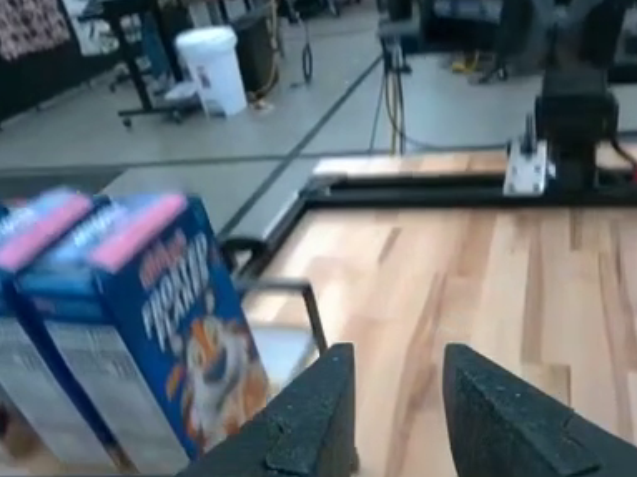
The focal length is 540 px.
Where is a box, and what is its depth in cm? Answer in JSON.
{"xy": [133, 295], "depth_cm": 20.3}
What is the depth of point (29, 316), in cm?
21.4
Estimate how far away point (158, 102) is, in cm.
449.6
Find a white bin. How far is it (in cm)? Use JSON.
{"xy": [203, 44], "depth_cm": 398.1}
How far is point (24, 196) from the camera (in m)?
3.496
